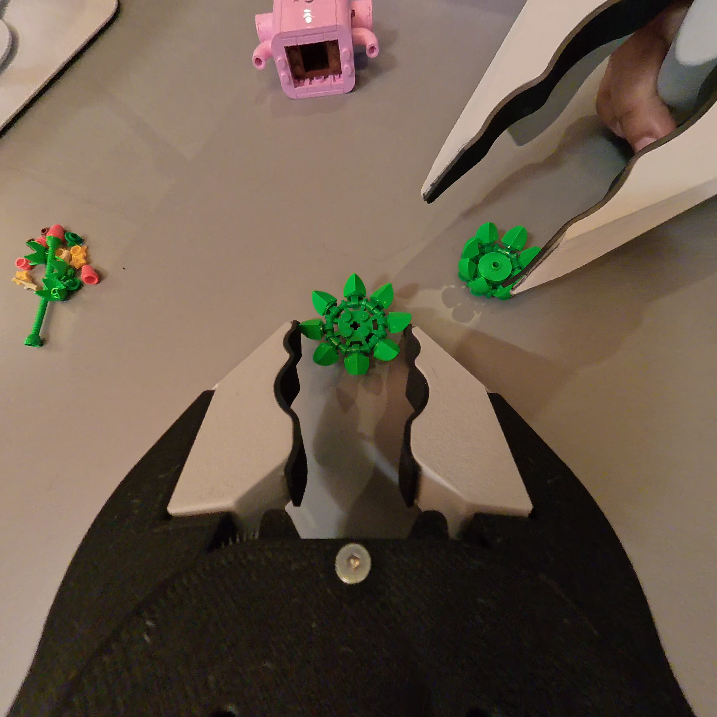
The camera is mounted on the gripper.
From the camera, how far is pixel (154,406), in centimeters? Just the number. 15.9
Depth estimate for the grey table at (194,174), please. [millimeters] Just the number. 196
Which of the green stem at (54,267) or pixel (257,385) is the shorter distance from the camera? pixel (257,385)
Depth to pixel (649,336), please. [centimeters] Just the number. 14.6
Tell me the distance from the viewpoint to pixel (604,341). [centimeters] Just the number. 14.7
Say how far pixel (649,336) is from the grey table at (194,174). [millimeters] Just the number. 276
